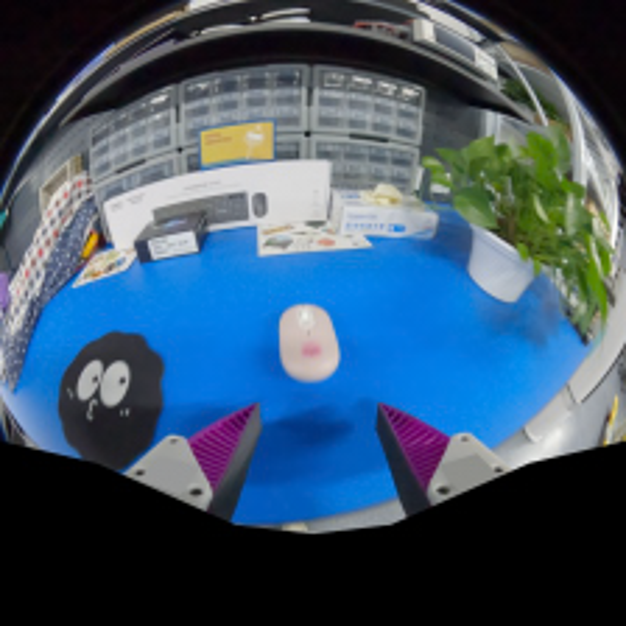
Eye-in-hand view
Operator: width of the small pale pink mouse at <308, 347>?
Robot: About 0.06 meters
